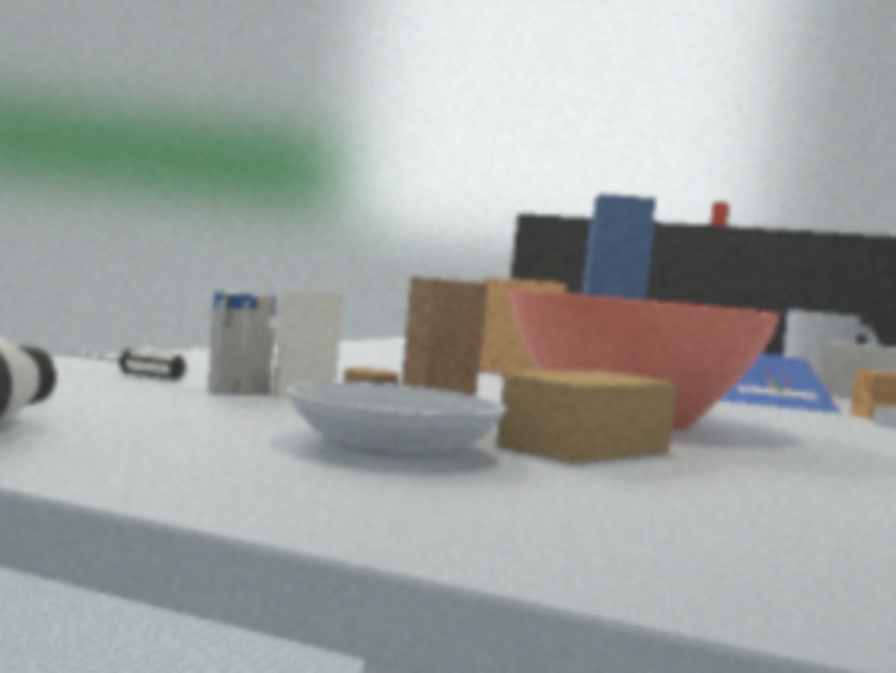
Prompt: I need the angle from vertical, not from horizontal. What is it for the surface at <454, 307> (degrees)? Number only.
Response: 0

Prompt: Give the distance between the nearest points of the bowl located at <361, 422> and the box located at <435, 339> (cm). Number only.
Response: 1.6

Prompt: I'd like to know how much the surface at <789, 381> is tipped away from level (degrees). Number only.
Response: 14

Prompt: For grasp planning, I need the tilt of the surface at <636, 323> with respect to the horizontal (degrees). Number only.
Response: 73

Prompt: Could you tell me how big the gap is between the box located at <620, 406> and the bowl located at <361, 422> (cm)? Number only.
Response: 1.1

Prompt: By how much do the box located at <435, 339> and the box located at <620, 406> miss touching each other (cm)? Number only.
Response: 5.5

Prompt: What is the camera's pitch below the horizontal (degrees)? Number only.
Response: 3

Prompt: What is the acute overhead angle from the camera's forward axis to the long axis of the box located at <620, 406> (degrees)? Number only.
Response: 42

